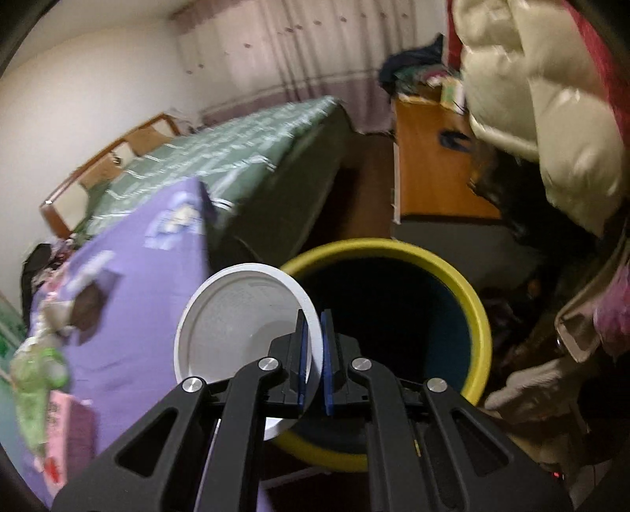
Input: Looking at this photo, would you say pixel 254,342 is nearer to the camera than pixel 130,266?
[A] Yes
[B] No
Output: A
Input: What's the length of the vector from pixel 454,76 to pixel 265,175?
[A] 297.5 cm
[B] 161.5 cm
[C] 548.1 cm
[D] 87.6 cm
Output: B
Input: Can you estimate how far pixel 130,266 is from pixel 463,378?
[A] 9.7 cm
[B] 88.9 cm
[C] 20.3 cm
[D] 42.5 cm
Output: D
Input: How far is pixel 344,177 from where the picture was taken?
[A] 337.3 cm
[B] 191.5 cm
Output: B
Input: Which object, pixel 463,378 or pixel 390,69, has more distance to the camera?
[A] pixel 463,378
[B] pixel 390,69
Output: B
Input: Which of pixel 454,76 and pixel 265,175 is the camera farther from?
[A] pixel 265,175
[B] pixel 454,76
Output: B
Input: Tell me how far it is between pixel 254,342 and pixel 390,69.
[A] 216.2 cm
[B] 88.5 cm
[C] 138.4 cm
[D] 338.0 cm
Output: A
